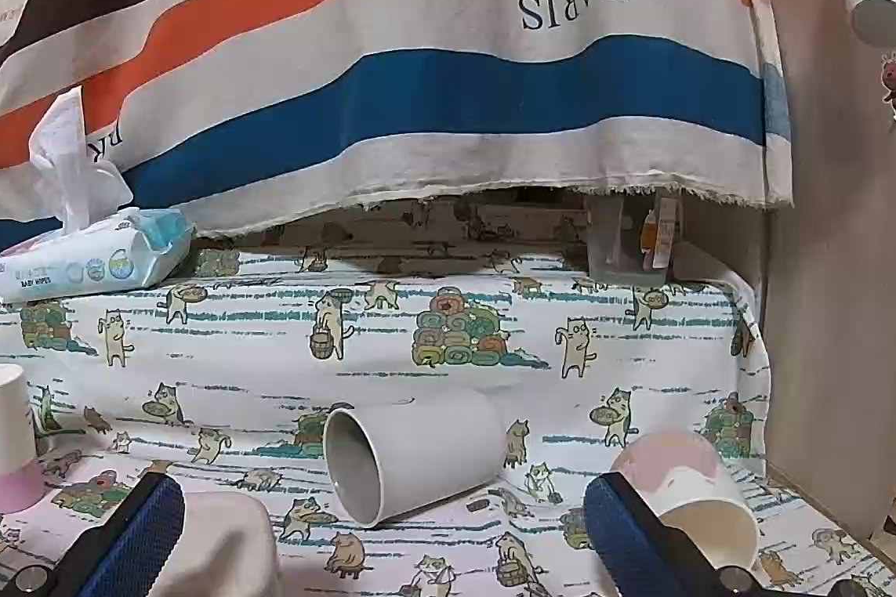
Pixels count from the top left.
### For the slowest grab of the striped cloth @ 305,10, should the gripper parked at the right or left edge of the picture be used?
right

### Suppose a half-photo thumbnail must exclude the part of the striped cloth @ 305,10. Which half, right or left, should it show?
right

